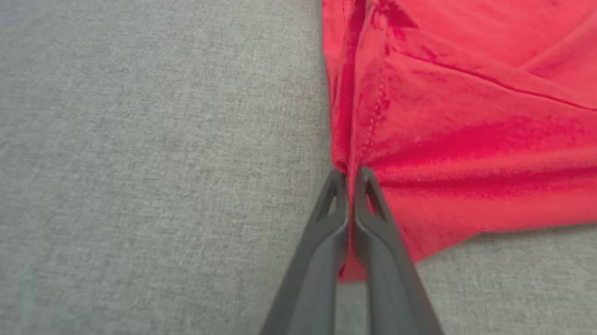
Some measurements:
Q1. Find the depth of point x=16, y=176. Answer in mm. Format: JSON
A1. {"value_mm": 122}

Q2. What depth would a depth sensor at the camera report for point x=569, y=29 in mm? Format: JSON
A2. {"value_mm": 190}

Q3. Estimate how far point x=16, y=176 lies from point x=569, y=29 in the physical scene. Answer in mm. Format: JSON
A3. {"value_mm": 326}

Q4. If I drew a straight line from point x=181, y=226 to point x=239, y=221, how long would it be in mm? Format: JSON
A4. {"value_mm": 20}

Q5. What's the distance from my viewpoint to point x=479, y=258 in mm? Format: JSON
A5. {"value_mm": 105}

